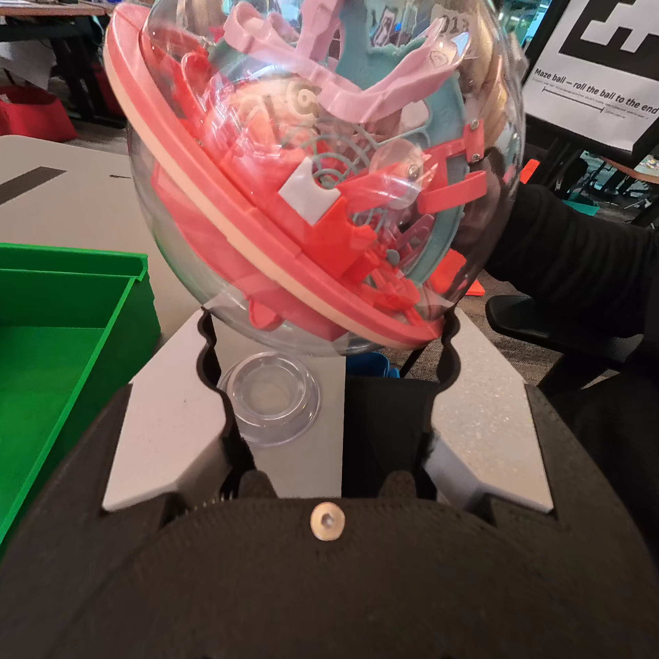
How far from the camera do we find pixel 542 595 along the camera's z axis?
0.135 feet

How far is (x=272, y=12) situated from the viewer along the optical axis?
0.071 meters

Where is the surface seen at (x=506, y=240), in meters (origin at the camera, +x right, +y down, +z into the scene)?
(0.191, -0.096, 0.298)

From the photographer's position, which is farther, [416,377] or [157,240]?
[416,377]

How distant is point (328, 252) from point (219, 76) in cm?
5.3

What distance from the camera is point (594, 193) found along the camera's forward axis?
9.634ft

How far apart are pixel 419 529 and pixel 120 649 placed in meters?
0.045

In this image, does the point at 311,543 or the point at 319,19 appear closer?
the point at 311,543

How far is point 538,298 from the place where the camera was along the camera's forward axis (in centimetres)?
35.0

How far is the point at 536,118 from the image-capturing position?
482 millimetres

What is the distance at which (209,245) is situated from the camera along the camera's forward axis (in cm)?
8.2

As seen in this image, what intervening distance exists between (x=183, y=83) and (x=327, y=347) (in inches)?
3.43

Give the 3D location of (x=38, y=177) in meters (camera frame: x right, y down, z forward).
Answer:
(-0.533, -0.278, 0.506)

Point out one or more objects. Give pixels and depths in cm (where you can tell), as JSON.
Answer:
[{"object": "clear plastic stand ring", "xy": [269, 399]}, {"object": "white table", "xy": [71, 199], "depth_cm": 47.8}, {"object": "black sleeve", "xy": [570, 249], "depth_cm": 30.3}, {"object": "green bin", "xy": [53, 356], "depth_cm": 29.1}, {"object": "maze ball", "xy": [321, 160], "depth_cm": 7.2}]

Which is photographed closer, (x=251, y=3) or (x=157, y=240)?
(x=251, y=3)

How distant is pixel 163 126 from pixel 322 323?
0.211 ft

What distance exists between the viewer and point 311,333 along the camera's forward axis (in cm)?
9.6

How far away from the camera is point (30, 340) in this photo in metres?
0.298
